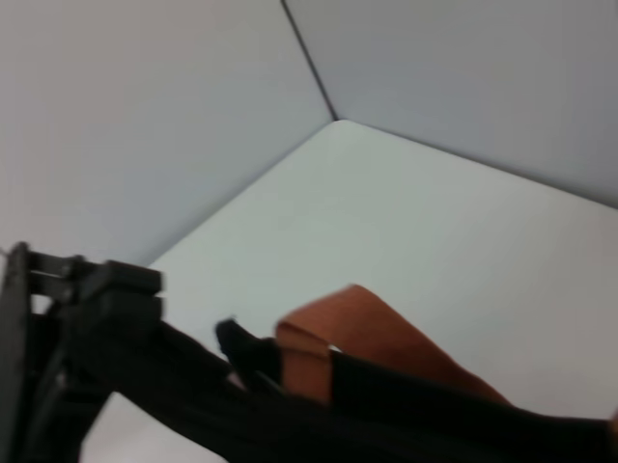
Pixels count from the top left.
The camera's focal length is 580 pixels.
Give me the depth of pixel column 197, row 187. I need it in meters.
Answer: About 0.710 m.
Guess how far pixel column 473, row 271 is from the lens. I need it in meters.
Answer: About 0.473 m.
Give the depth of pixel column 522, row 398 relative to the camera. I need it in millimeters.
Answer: About 381 mm.
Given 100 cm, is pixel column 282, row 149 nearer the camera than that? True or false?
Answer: True.
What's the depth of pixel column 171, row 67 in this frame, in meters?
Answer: About 0.638 m.
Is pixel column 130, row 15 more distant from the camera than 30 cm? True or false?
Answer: True.
